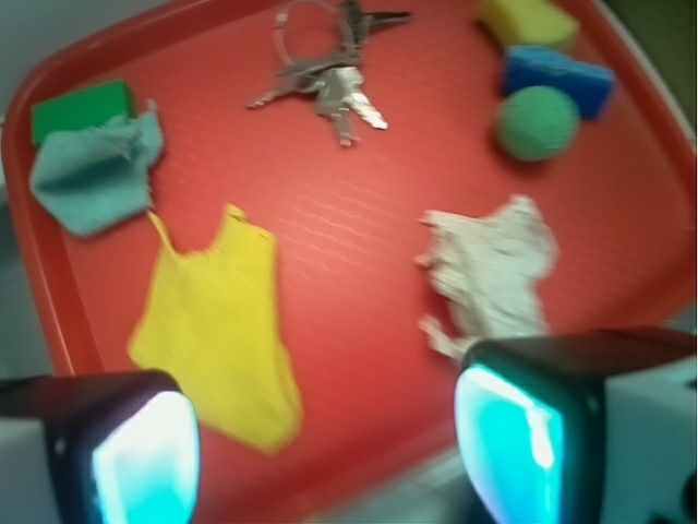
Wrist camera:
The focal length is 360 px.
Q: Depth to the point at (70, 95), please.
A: Roughly 0.202m
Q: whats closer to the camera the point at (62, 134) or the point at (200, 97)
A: The point at (62, 134)
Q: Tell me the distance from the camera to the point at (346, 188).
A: Roughly 0.209m
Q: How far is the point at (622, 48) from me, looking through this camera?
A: Roughly 0.218m
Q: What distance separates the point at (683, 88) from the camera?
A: Roughly 0.221m
